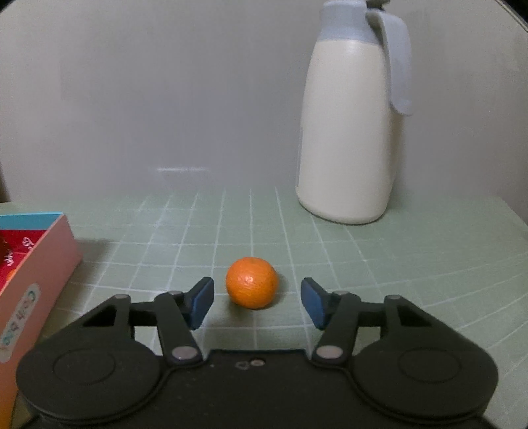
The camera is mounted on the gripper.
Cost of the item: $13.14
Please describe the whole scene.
A small round orange fruit sits on a pale greenish-grey surface marked with light lines, with a cream jug with a grey handle standing behind it against a plain wall. Black gripper fingers reach in from the bottom of the view. Part of a box with a pinkish side and a red interior is visible at the left edge.
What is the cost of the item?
The item costs $13.14.
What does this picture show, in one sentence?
The picture shows a black gripper in front of a small orange fruit on a table, with a cream jug behind it and part of a box at the left.
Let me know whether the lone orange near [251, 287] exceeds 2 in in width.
no
